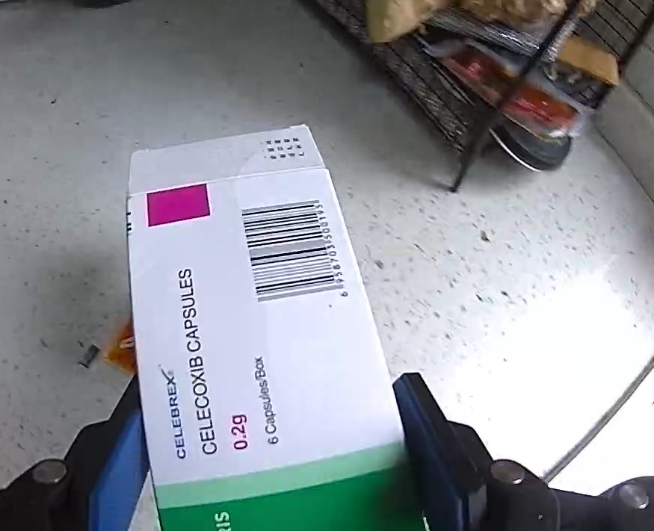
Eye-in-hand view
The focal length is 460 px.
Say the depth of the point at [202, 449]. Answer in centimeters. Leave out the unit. 8.7
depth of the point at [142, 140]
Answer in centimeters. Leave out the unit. 25.5
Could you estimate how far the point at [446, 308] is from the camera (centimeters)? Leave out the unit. 23.7
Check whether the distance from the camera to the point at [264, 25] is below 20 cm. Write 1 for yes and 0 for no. 0
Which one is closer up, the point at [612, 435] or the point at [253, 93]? point at [612, 435]
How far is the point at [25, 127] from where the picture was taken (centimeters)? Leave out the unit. 25.0
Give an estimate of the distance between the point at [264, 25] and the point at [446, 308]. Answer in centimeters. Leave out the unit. 24.8
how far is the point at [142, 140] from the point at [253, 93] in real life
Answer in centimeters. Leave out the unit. 7.9
